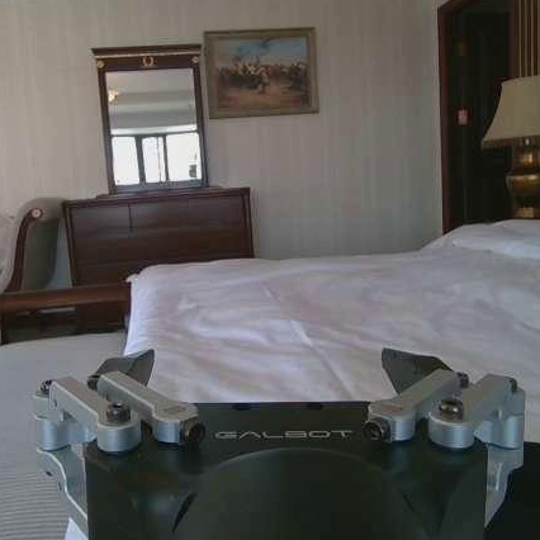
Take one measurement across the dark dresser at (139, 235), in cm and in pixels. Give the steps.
Physical size ≈ 112.7 cm
Opposite edges: (68, 243), (250, 223)
Apparent size = √((250 - 68)² + (243 - 223)²) = 183 px
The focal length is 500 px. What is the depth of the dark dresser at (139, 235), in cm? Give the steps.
Depth = focal length · physical size / apparent size = 500 · 112.7 / 183 = 307.9 cm
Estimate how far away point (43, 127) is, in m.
3.429
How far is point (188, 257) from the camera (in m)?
3.149
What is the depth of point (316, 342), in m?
0.778
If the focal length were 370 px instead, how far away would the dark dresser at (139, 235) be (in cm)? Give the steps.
Depth = focal length · physical size / apparent size = 370 · 112.7 / 183 = 227.9 cm
